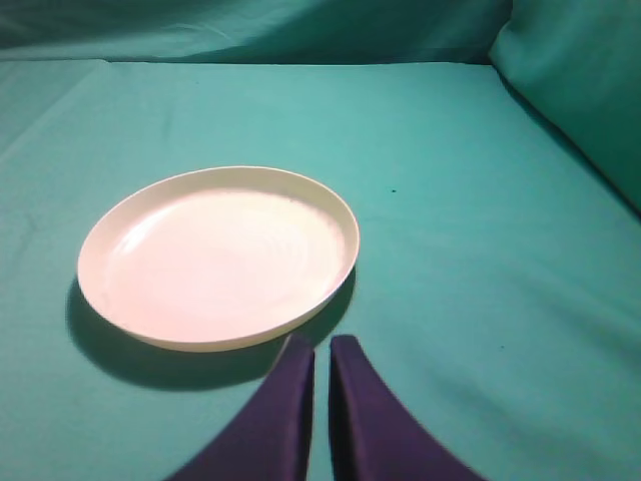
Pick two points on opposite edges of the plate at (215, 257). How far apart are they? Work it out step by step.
Real size ≈ 17.9 cm
Edges: (78, 283), (359, 236)
Size in pixels = √((359 − 78)² + (283 − 236)²) = 285 px
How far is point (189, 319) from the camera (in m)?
0.300
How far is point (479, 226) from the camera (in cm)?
38.1
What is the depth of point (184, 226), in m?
0.376
